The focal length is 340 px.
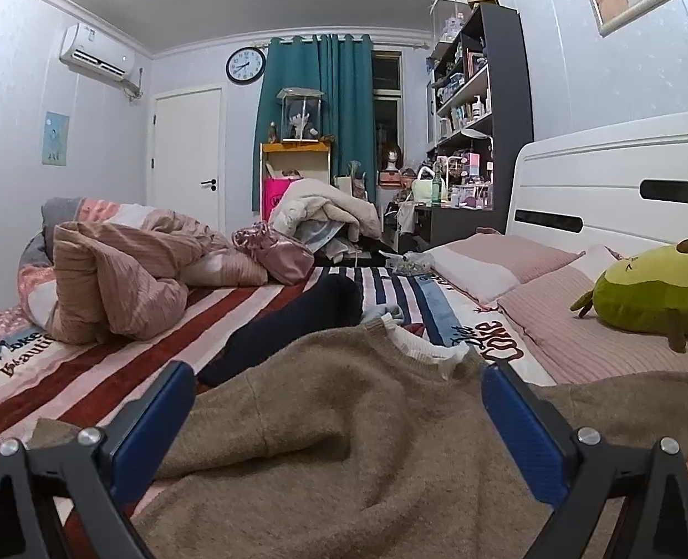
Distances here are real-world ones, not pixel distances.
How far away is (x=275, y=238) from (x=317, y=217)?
832mm

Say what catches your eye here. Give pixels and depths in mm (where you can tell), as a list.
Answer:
- bed (36, 389)
- brown knit sweater (341, 455): 369 mm
- white headboard (646, 189)
- wall clock (246, 66): 2867 mm
- green avocado plush (667, 289)
- pink pillows (563, 333): 581 mm

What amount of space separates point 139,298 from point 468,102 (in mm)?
2234

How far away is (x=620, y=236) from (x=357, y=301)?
84.4cm

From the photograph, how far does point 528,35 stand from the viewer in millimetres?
1305

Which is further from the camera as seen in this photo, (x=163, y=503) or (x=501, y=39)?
(x=501, y=39)

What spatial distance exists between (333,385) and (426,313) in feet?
1.917

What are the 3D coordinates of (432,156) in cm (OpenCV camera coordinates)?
(81.8, -112.4, 289.7)

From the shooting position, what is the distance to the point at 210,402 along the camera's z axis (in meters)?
0.377

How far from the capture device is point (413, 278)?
51.99 inches

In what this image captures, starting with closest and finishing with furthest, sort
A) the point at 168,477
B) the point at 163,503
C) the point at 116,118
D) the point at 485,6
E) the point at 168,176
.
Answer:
the point at 163,503, the point at 168,477, the point at 485,6, the point at 116,118, the point at 168,176

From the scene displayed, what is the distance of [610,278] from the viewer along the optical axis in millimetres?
527

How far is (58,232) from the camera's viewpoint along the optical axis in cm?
50.2

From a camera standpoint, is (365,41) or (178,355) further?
(365,41)

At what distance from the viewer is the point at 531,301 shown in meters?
0.774

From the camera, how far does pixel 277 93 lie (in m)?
2.830

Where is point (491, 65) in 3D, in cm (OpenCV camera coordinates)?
(78.4, -111.7, 140.3)

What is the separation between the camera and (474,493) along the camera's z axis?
0.887 ft
